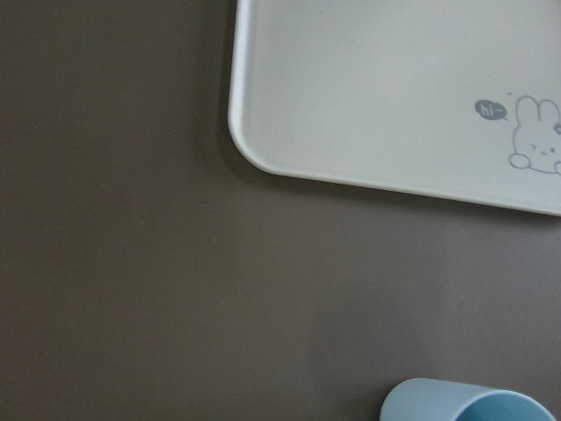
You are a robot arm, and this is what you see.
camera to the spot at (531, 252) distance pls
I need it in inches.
12.6 in
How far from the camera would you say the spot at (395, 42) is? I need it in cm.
32.6 cm
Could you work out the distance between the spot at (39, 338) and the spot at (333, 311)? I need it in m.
0.178 m
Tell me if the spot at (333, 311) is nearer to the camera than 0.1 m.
nope
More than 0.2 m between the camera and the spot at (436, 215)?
yep
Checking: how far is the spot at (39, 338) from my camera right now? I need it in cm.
24.2 cm
